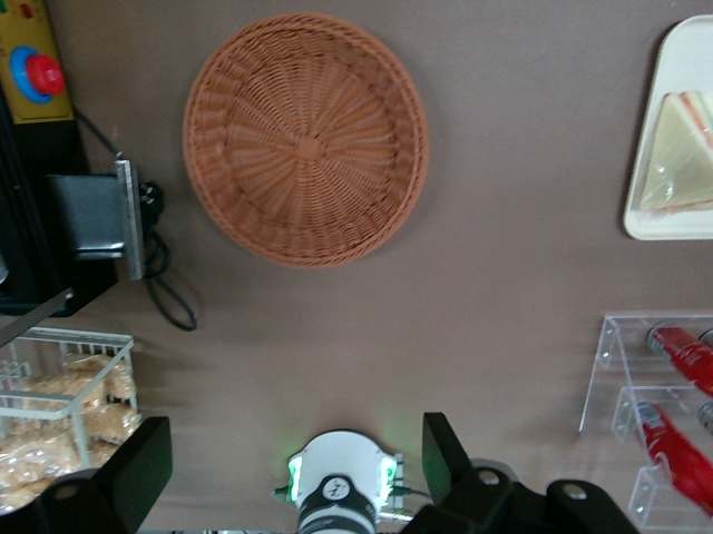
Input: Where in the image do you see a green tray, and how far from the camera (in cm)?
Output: not visible
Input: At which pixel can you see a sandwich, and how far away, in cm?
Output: 680,156, 54.3 centimeters
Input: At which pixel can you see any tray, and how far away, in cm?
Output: 680,56, 50.2 centimeters
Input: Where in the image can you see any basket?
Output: 306,139
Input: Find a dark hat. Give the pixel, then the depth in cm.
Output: not in view
